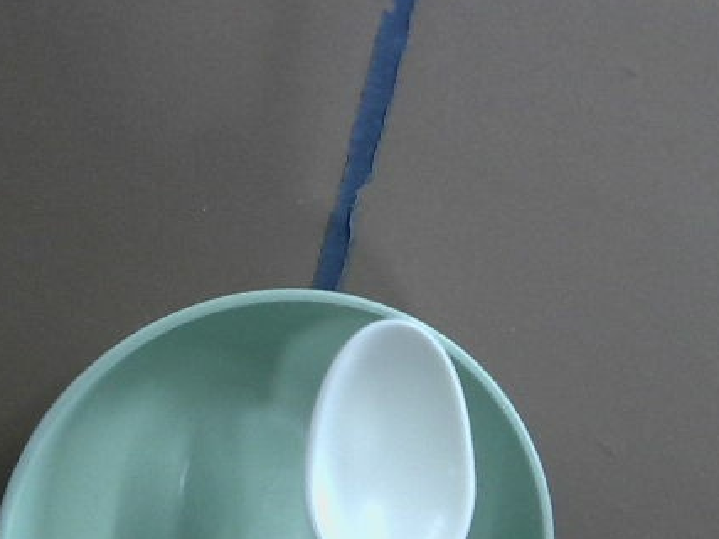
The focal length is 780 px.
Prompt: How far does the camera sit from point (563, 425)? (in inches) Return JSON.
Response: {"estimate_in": 10.3}

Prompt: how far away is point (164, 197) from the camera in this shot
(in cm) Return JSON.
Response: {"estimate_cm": 23.3}

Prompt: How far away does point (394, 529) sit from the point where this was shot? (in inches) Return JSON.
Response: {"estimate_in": 6.0}

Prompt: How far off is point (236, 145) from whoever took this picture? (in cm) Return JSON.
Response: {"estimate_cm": 23.6}

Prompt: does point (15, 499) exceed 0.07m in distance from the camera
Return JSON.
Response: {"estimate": true}

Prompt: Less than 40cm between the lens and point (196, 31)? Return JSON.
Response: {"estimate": true}

